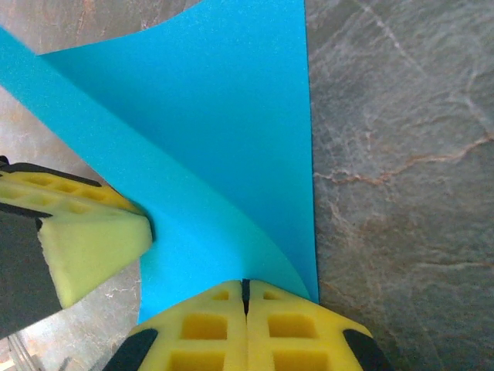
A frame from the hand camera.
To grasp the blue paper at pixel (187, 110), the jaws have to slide left.
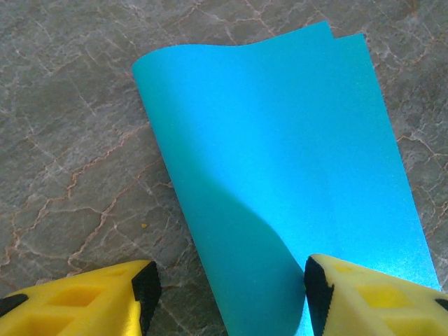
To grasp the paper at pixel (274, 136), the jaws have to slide right.
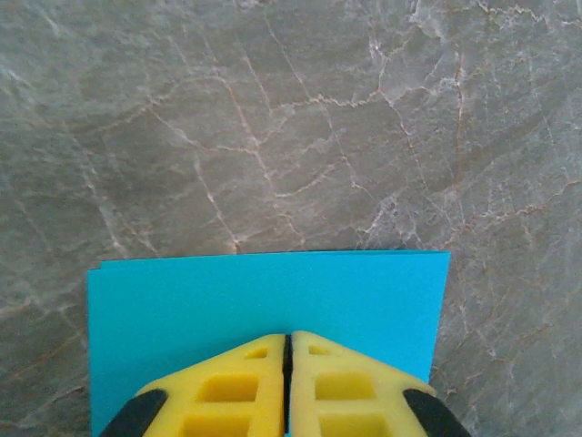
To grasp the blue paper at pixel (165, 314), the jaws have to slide left.
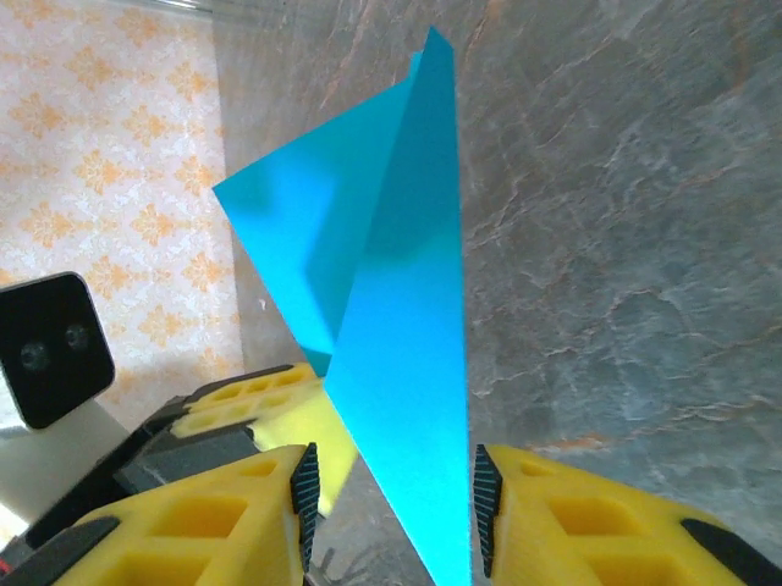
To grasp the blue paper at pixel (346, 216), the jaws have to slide left.
